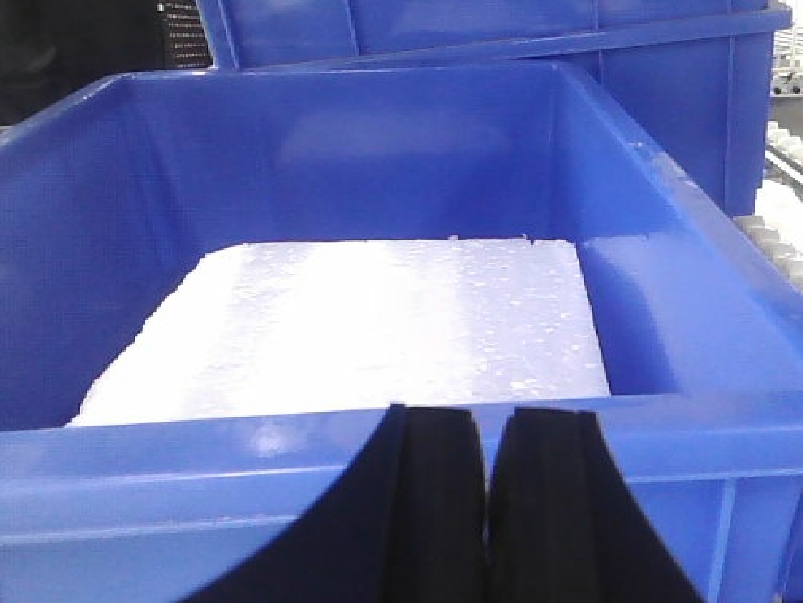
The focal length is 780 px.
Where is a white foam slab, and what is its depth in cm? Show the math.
Pixel: (279, 328)
Endpoints: (137, 337), (589, 311)
Size in pixels = sqrt((589 - 137)^2 + (337 - 311)^2) = 453 px
True size ≈ 24.8 cm
Distance from the camera = focal length * true size / size in pixels = 780 * 24.8 / 453 = 42.7 cm
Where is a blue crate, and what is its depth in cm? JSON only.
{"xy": [791, 404], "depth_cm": 18.8}
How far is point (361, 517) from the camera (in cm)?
8.5
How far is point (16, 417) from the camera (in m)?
0.38
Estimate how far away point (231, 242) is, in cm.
64.4
